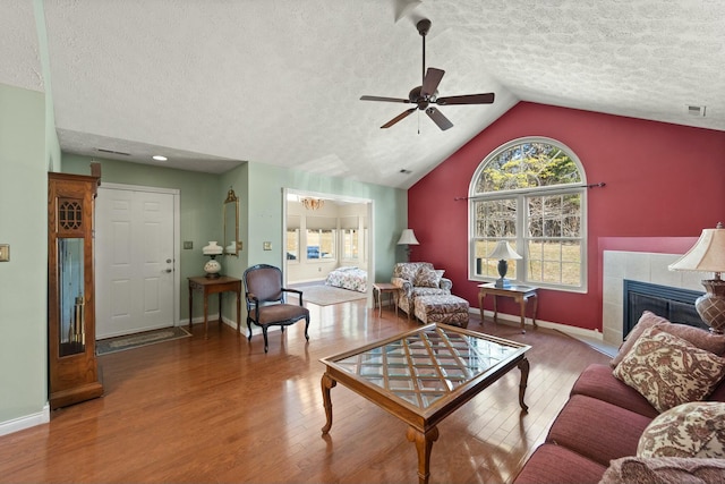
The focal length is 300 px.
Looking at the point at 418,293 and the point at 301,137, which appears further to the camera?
the point at 418,293

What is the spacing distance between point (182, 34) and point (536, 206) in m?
4.73

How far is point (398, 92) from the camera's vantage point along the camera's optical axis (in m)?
3.50

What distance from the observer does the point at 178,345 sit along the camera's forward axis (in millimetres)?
3656

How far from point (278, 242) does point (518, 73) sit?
12.0 ft

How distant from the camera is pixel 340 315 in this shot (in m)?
5.02

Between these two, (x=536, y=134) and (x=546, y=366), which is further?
(x=536, y=134)

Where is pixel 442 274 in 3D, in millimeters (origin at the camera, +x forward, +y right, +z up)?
(5238, 1409, -580)

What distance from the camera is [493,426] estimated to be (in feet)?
6.88

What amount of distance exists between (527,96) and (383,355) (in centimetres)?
409

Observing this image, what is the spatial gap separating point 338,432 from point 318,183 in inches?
141

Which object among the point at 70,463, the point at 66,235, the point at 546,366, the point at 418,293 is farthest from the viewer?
the point at 418,293

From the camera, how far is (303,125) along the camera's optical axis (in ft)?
11.8

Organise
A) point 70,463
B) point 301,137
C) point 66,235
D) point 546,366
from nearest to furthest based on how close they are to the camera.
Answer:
point 70,463 → point 66,235 → point 546,366 → point 301,137

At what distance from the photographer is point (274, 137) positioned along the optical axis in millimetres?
3676

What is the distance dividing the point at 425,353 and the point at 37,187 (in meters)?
3.04

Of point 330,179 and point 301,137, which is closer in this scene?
point 301,137

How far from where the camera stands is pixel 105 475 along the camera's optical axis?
1.65m

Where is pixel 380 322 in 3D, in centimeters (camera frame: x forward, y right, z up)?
(464, 27, -126)

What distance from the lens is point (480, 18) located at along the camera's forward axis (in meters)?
2.48

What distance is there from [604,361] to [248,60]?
15.3ft

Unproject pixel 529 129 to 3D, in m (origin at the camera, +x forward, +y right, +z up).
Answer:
(4.46, 2.51, 1.69)

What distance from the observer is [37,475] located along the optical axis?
1.66 m
